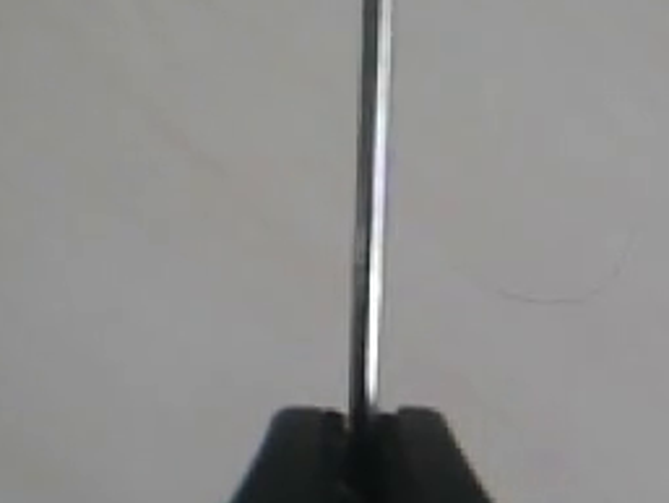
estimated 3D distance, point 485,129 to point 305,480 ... 23 cm
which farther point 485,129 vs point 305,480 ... point 485,129
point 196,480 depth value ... 30 cm
